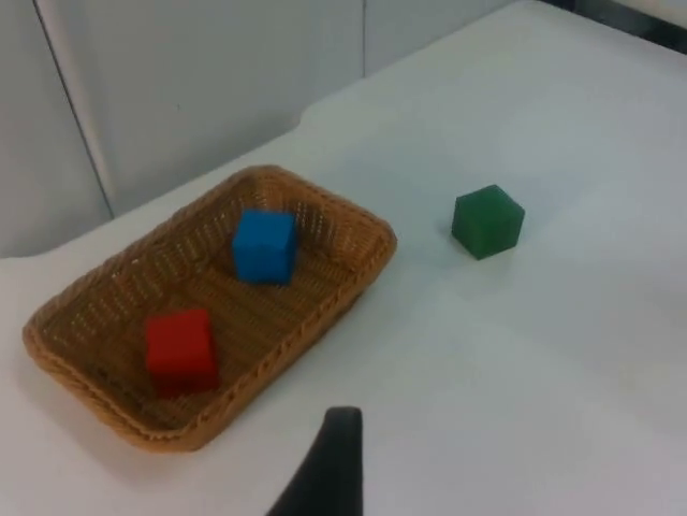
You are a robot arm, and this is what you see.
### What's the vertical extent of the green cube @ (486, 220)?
It stands 1.9 inches high.

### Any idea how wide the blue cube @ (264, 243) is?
I'd say 2.3 inches.

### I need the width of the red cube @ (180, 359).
About 2.0 inches, judging by the image.

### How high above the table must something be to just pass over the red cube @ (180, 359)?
Its top is 2.4 inches up.

